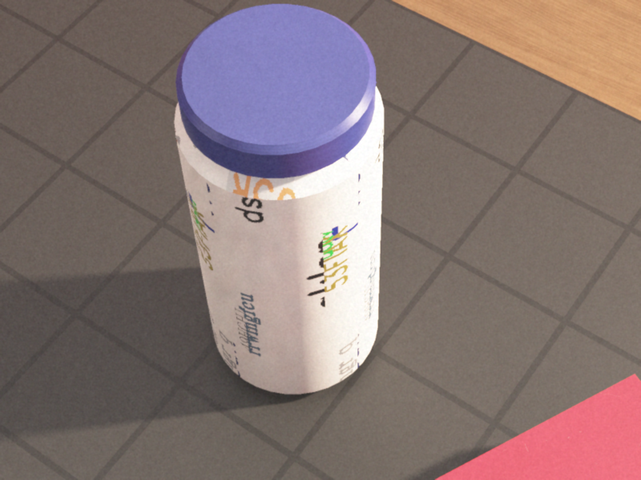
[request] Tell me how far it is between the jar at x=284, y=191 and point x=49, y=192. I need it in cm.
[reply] Approximately 19.7 cm.
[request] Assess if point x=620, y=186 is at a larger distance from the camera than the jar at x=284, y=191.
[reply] Yes.
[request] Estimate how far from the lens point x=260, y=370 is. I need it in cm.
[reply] Approximately 45.2 cm.
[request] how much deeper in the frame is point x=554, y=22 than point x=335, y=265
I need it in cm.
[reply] Approximately 120.3 cm.
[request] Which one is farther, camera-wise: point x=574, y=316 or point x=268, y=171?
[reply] Point x=574, y=316.
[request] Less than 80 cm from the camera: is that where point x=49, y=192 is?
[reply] Yes.
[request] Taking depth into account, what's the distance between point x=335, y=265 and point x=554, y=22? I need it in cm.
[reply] Approximately 127.4 cm.
